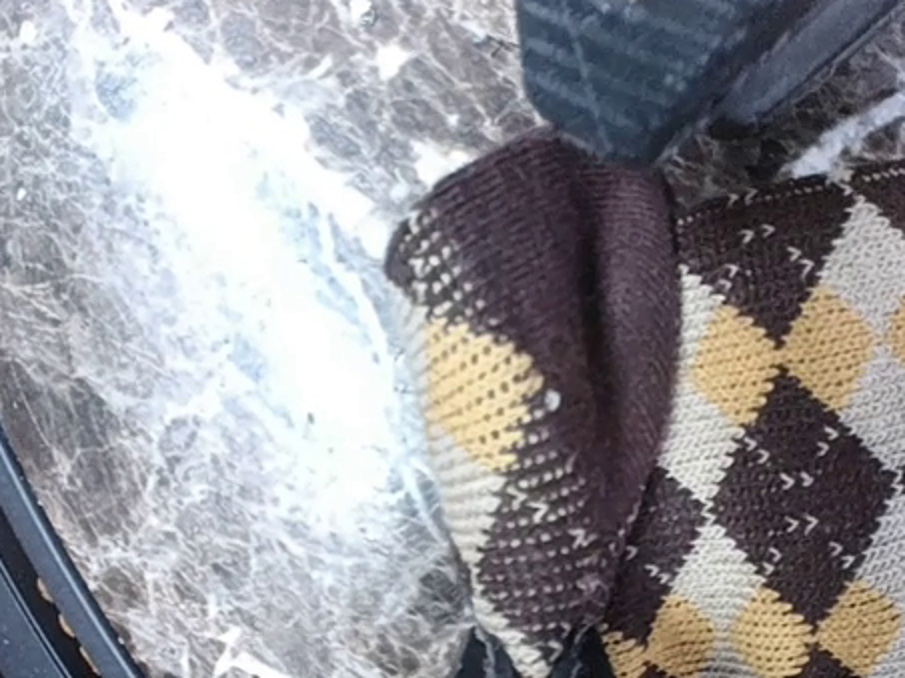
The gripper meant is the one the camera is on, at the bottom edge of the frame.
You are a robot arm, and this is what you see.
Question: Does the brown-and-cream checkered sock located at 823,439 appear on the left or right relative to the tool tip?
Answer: right

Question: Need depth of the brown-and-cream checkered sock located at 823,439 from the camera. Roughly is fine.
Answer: 3 in

